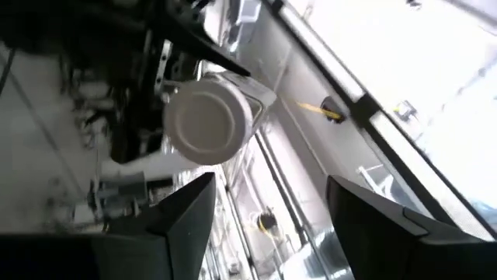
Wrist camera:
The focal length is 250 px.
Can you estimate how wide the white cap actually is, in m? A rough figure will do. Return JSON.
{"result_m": 0.04}
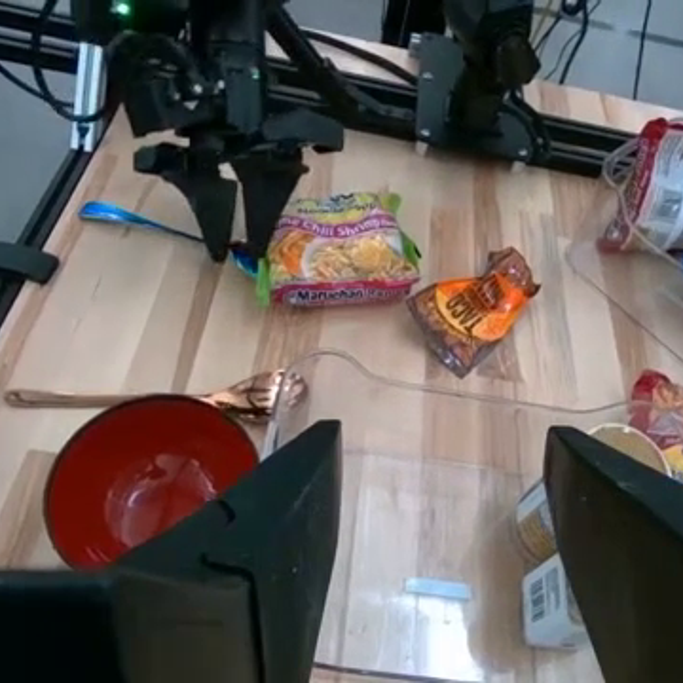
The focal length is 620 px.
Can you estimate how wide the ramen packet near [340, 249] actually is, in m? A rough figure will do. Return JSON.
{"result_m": 0.12}
